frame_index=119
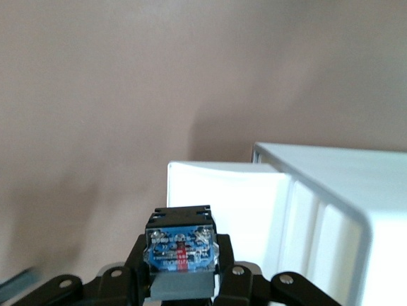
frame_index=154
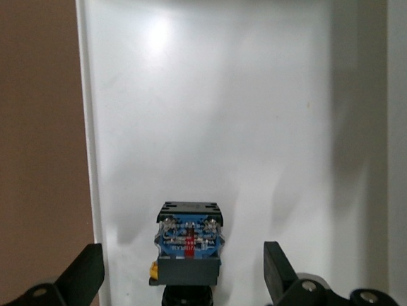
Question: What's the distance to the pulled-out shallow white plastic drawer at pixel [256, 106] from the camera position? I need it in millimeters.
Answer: Approximately 211 mm.

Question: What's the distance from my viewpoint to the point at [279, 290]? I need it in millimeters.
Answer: Approximately 120 mm.

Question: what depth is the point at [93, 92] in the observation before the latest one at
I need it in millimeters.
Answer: Approximately 407 mm.

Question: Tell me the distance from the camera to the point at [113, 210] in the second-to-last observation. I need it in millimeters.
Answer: Approximately 450 mm.

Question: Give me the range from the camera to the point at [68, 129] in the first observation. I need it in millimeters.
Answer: Approximately 415 mm.

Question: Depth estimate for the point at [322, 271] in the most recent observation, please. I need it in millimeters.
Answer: Approximately 218 mm.

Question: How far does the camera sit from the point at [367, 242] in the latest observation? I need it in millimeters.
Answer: Approximately 216 mm.

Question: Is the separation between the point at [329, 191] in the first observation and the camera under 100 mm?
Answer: No.

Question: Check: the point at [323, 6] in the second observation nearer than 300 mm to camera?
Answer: Yes.

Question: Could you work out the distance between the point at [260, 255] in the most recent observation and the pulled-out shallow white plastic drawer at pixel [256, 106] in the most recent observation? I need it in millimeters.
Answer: Approximately 118 mm.

